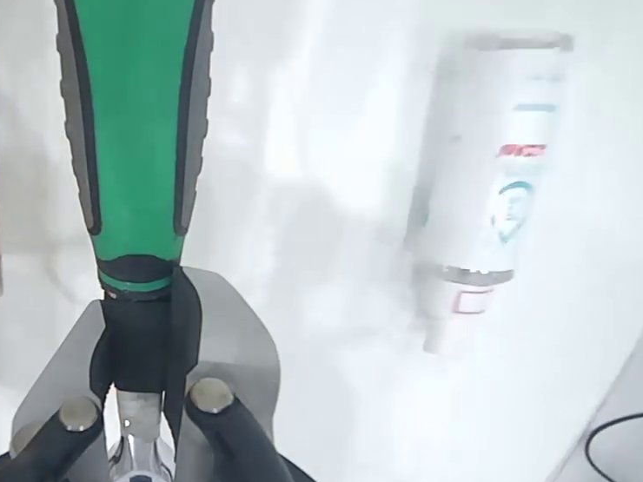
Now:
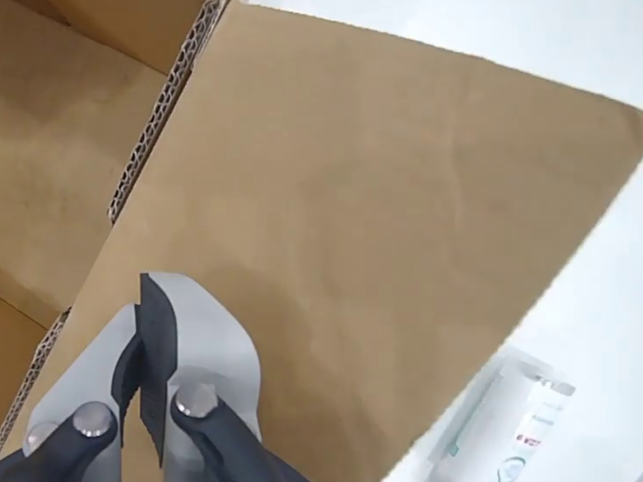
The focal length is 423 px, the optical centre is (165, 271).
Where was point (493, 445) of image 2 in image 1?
[474, 183]
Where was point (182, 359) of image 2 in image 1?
moved
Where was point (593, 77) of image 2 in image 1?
out of view
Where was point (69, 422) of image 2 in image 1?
on the gripper
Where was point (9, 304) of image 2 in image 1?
out of view
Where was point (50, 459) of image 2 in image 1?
on the gripper
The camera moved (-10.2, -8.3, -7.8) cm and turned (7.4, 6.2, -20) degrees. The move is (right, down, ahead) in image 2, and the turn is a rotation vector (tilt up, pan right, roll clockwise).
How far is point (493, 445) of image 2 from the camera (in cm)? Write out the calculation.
Match in image 1: (474, 183)
Lens distortion: too large to triangulate
Estimated depth ~ 25.8 cm
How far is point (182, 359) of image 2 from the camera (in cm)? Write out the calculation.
Match in image 1: it moved, so can't triangulate
Estimated depth ~ 8.9 cm
